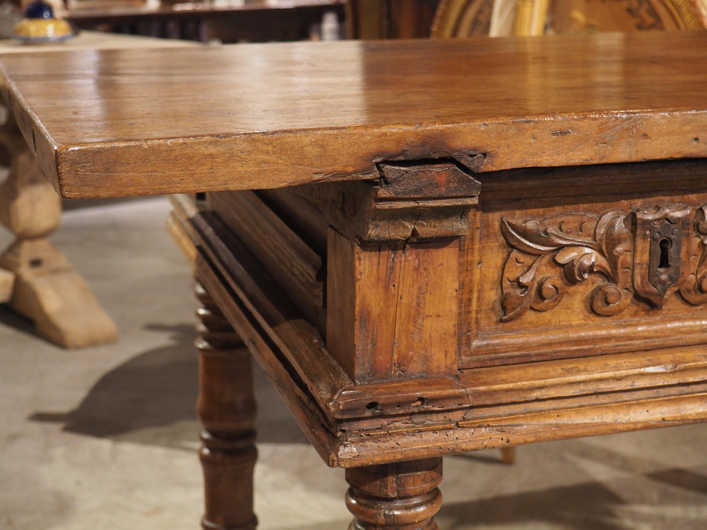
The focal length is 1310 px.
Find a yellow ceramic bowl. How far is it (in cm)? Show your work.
Position in the image: (43, 29)
Opposite edges: (15, 29), (71, 29)
Size in pixels = 71 - 15 = 56 px
Real size ≈ 15.1 cm
Depth = focal length × real size / size in pixels = 1310 × 15.1 / 56 = 353.2 cm
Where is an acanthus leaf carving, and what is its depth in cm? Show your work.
Position in the image: (568, 254)
Opposite edges: (504, 273), (630, 248)
Size in pixels = √((630 - 504)² + (273 - 248)²) = 128 px
Real size ≈ 12.9 cm
Depth = focal length × real size / size in pixels = 1310 × 12.9 / 128 = 132.0 cm
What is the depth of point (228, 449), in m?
2.04
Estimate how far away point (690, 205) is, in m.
1.33
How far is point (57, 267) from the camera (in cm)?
389.2
